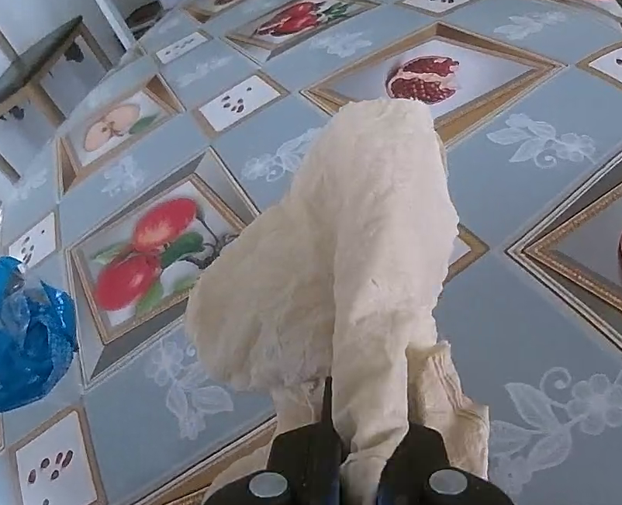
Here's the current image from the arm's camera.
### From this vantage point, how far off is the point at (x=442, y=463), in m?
0.080 m.

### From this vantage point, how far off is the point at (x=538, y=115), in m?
0.238 m.

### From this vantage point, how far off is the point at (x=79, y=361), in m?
0.247 m.

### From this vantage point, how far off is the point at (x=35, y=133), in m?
1.439 m.

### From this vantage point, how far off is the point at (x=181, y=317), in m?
0.239 m.

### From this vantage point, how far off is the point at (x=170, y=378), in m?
0.217 m.

